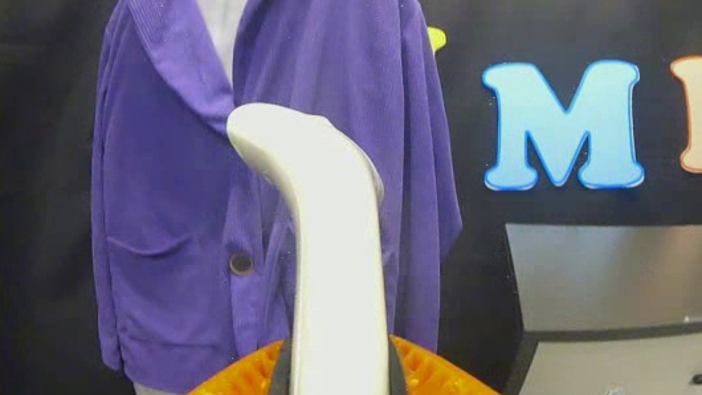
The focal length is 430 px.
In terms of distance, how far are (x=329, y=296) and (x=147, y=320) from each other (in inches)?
15.41

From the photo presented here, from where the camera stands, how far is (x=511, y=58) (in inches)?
33.38

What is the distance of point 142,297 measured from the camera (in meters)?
0.430

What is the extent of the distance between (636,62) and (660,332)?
0.750 metres

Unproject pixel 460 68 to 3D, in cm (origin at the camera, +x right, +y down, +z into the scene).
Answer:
(24.0, -31.7, 88.4)

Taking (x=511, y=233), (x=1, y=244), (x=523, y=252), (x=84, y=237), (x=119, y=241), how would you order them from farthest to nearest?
(x=84, y=237) → (x=1, y=244) → (x=511, y=233) → (x=523, y=252) → (x=119, y=241)

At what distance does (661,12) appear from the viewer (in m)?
0.719

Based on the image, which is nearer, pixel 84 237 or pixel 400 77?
pixel 400 77

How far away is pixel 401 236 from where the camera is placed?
0.384 meters

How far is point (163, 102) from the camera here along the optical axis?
0.383 metres

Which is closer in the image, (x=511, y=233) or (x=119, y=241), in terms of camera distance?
(x=119, y=241)

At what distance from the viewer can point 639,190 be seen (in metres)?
0.787

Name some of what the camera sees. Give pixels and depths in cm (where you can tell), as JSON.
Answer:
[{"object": "garment steamer", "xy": [330, 284], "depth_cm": 12.7}, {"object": "grey cabinet", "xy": [686, 322]}, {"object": "purple cardigan", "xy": [216, 191], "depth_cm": 39.0}, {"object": "dark button", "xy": [240, 264], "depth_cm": 37.9}]

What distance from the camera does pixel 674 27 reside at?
0.712 m

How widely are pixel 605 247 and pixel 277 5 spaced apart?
0.490 meters

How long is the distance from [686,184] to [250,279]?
2.993ft

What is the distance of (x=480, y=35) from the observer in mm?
864

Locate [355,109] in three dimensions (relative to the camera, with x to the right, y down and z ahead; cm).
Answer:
(0.4, -8.5, 36.1)
